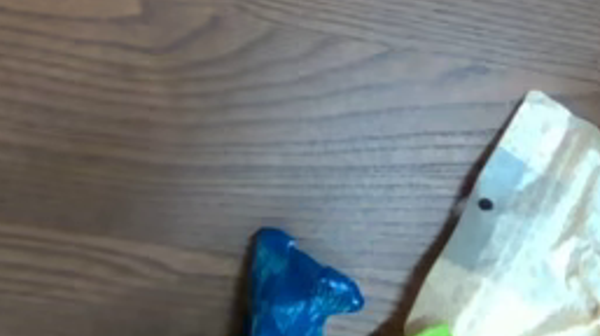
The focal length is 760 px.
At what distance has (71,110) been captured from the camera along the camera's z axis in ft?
1.297

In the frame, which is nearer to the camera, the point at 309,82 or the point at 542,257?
the point at 542,257

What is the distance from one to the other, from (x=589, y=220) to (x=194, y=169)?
206 mm

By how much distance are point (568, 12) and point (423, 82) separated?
0.309 feet

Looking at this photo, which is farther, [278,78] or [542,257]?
[278,78]

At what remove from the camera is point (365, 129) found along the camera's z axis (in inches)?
15.96

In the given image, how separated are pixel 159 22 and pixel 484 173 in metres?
0.186

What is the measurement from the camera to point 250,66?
0.403m

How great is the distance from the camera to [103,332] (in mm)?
392

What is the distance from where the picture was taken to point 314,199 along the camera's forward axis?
40.2 centimetres

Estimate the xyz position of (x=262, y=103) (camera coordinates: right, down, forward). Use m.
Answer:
(-0.018, -0.034, 0.402)

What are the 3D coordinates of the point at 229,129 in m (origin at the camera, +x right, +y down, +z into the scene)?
(-0.035, -0.020, 0.400)

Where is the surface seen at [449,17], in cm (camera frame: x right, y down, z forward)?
(8.3, -8.3, 41.1)

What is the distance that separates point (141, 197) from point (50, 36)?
0.304ft

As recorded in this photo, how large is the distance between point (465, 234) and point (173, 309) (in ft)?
0.506

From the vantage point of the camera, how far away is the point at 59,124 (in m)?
0.395

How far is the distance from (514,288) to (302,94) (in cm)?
14.8

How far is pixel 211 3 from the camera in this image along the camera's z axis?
0.403m

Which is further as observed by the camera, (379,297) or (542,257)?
(379,297)

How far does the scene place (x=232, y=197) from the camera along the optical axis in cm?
39.9

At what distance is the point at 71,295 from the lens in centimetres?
39.1
